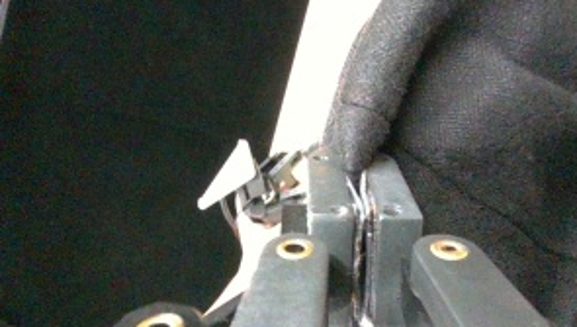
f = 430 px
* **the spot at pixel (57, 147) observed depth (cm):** 116.6
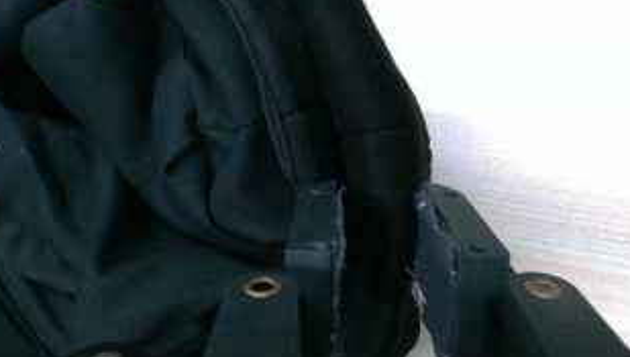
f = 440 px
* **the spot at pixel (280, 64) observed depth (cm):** 9.5
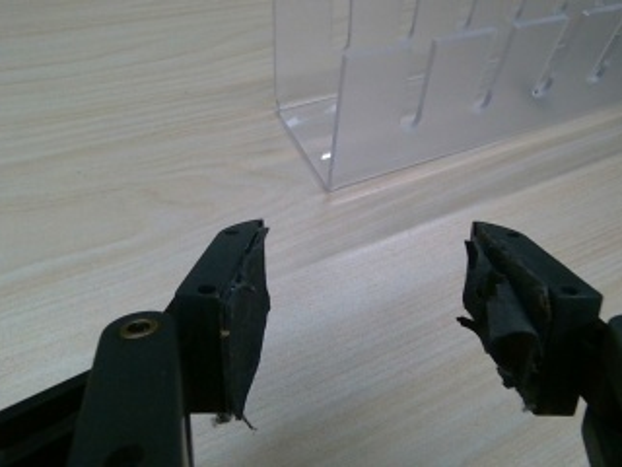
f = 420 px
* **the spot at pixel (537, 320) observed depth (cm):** 7.1
